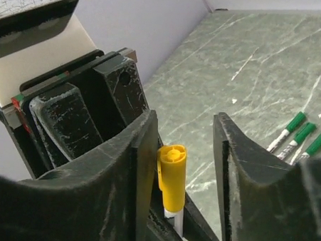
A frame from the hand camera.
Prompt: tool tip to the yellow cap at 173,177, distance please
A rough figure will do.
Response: approx 3 cm

